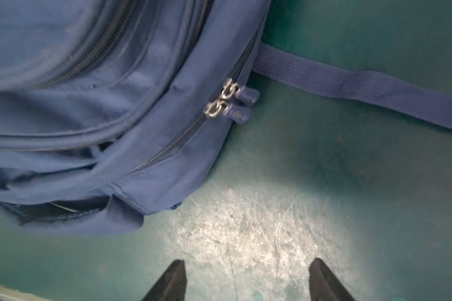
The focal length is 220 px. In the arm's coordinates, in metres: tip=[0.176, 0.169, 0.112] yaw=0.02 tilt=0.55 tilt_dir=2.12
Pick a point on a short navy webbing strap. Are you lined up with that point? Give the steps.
Short navy webbing strap: pixel (376, 88)
Going straight down, the gripper lands at: (274, 209)
Gap right in the picture ≈ 0.081 m
Gap up in the picture ≈ 0.095 m
Picture right, in the arm's axes = (cos(yaw), sin(yaw)) = (cos(0.02), sin(0.02)) = (1.000, 0.020)
Picture up, in the arm's axes = (-sin(yaw), cos(yaw)) = (-0.020, 1.000)
Move = gap right × picture right + gap up × picture up = 0.081 × (1.000, 0.020) + 0.095 × (-0.020, 1.000) = (0.079, 0.097) m
Target = tip + move = (0.176, 0.169) + (0.079, 0.097) = (0.255, 0.266) m
Length of the move = √(0.079² + 0.097²) = 0.125 m
Lined up (within 0.02 m)? 0.125 ≥ 0.02, so no
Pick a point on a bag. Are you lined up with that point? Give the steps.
Bag: pixel (94, 63)
Going straight down, the gripper lands at: (274, 209)
Gap right in the picture ≈ -0.065 m
Gap up in the picture ≈ 0.088 m
Picture right, in the arm's axes = (cos(yaw), sin(yaw)) = (cos(0.02), sin(0.02)) = (1.000, 0.020)
Picture up, in the arm's axes = (-sin(yaw), cos(yaw)) = (-0.020, 1.000)
Move = gap right × picture right + gap up × picture up = -0.065 × (1.000, 0.020) + 0.088 × (-0.020, 1.000) = (-0.067, 0.087) m
Target = tip + move = (0.176, 0.169) + (-0.067, 0.087) = (0.109, 0.256) m
Length of the move = √((-0.067)² + 0.087²) = 0.110 m
Lined up (within 0.02 m)? 0.110 ≥ 0.02, so no
